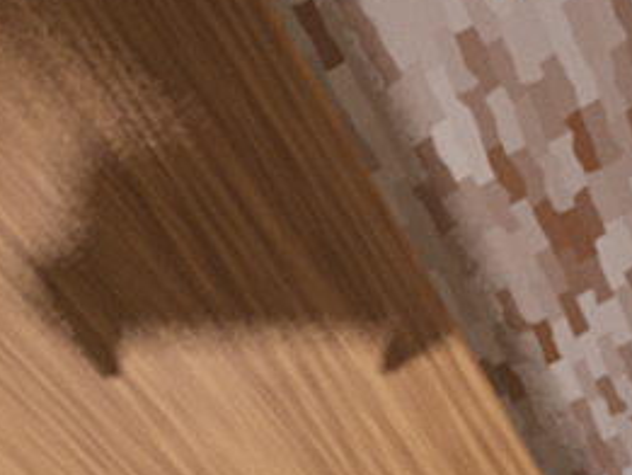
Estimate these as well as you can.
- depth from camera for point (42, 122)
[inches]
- about 5.2 inches
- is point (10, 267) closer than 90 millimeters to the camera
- no
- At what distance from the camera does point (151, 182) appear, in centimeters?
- about 14.2 centimeters
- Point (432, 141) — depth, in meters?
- about 0.931 meters
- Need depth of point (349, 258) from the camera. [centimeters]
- about 15.7 centimeters
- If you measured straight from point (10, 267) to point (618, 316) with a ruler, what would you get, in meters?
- about 1.154 meters
